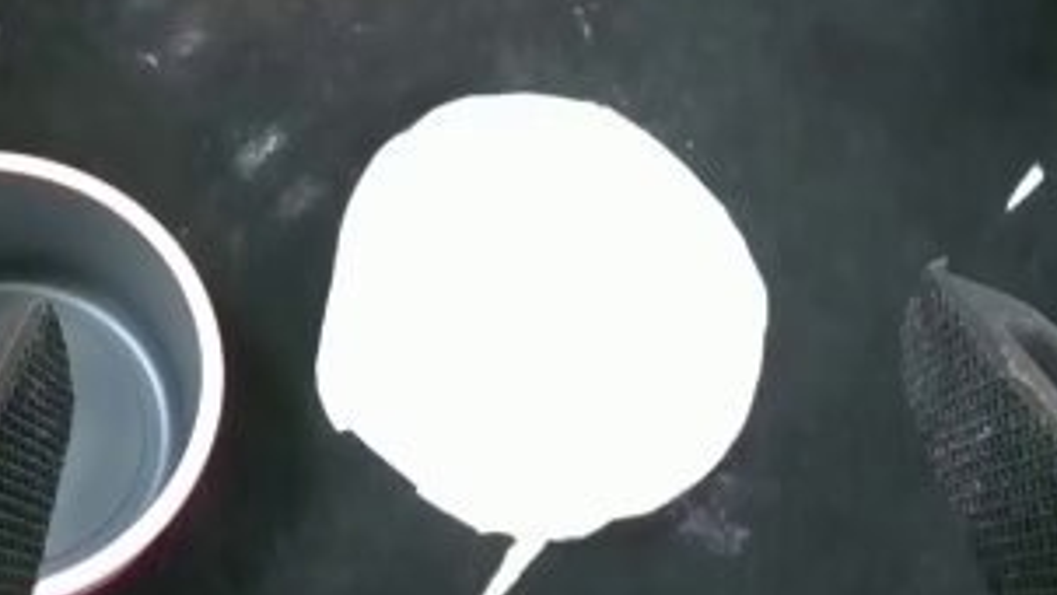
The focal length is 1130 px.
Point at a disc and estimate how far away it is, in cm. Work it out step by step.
Position in the image: (544, 313)
Edges: (395, 135), (664, 503)
Span in the image = √((664 - 395)² + (503 - 135)²) = 456 px
Actual span ≈ 10.3 cm
Distance = focal length · actual span / span in the image = 1130 · 10.3 / 456 = 25.5 cm
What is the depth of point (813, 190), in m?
0.33
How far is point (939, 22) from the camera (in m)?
0.36
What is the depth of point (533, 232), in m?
0.26
